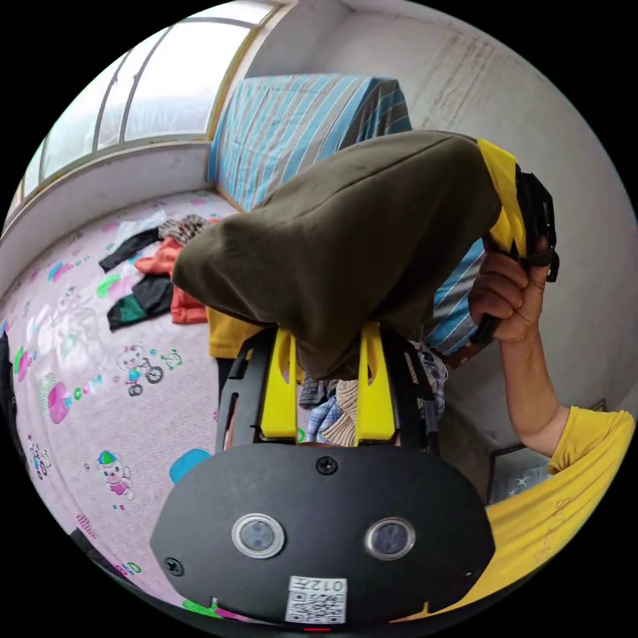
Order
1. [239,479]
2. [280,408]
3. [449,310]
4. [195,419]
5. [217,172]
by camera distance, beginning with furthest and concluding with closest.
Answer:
[217,172]
[449,310]
[195,419]
[280,408]
[239,479]

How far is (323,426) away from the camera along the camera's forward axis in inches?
18.03

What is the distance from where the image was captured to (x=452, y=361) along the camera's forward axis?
33.41 inches

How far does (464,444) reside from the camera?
1.33 meters

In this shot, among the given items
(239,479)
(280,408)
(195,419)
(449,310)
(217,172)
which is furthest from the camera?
(217,172)

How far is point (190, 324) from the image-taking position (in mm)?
542

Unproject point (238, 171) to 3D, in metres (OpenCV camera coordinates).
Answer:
(-0.560, -1.028, 0.923)

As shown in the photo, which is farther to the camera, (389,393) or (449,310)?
(449,310)

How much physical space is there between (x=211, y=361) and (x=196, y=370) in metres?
0.06

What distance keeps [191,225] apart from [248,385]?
2.617 ft

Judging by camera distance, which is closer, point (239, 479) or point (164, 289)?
point (239, 479)

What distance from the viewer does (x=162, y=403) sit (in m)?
0.37

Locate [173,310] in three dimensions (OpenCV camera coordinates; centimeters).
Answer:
(-51.4, -5.1, 52.0)

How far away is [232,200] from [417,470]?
5.266ft

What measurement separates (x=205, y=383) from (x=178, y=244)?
1.979 feet

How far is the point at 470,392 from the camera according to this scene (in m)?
1.37

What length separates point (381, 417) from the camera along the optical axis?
2.66 inches

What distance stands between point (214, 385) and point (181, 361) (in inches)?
5.26

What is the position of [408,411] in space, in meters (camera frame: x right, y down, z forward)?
(0.036, 0.036, 0.069)

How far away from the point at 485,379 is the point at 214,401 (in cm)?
195.0

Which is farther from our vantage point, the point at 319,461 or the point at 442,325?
the point at 442,325

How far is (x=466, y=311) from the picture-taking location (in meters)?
0.70

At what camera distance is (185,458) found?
0.32 metres
